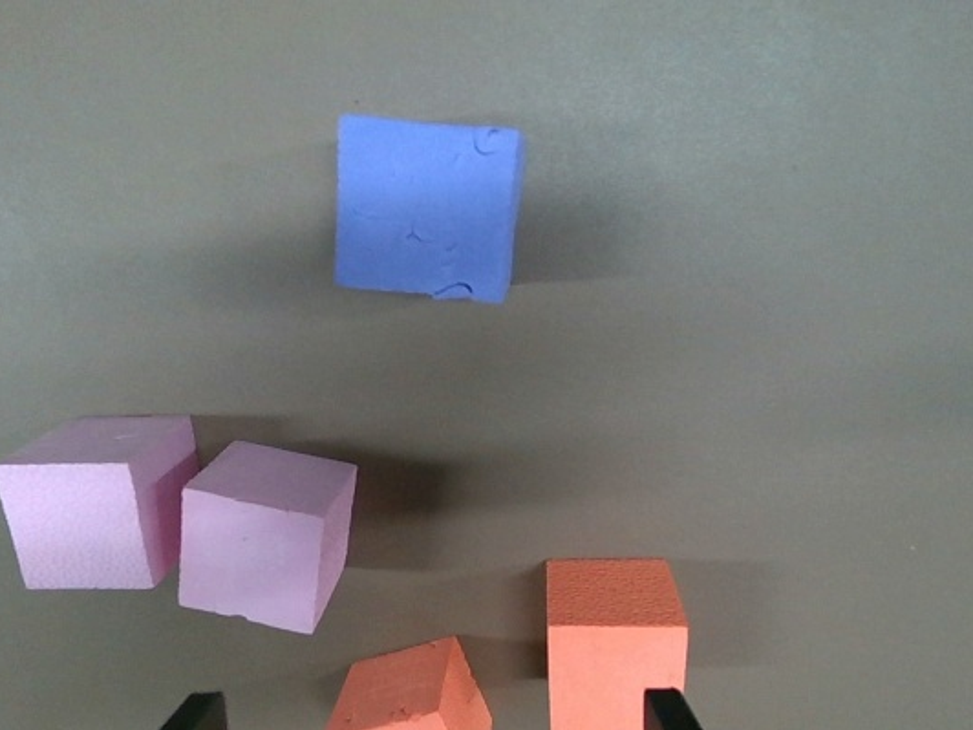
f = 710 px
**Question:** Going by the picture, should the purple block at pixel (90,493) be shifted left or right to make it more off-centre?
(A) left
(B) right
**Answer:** A

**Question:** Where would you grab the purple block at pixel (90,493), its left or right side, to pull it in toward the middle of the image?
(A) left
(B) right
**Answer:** B

